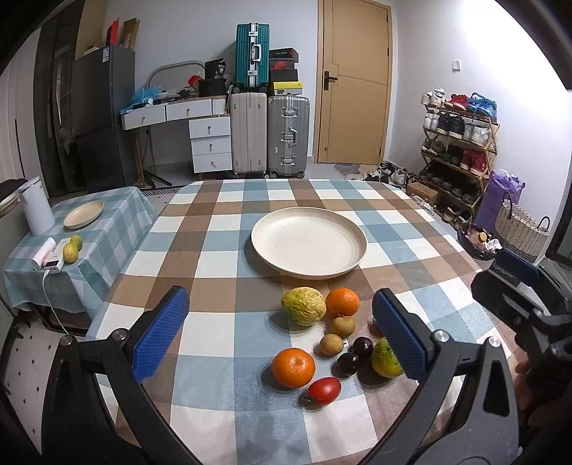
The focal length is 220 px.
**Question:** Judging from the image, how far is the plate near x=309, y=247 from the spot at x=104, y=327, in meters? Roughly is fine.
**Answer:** Somewhere around 0.36 m.

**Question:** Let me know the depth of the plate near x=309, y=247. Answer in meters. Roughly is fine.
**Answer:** 0.38 m or so.

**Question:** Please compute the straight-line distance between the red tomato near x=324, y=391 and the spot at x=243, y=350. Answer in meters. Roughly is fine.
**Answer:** Looks like 0.10 m.

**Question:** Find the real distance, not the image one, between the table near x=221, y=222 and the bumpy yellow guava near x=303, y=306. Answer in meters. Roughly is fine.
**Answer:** That's roughly 0.28 m.

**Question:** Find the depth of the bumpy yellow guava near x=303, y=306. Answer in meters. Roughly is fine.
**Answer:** Depth: 0.23 m.

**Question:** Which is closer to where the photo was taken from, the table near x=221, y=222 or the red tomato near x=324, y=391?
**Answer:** The red tomato, it seems.

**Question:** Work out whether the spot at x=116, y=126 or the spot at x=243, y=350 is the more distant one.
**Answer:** The spot at x=116, y=126 is the more distant one.

